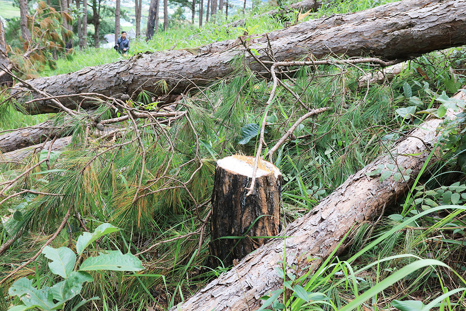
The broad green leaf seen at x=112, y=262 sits 99 centimeters from the camera.
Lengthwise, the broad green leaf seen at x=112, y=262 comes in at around 15 centimeters.
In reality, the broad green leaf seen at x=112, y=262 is 5 centimeters wide.
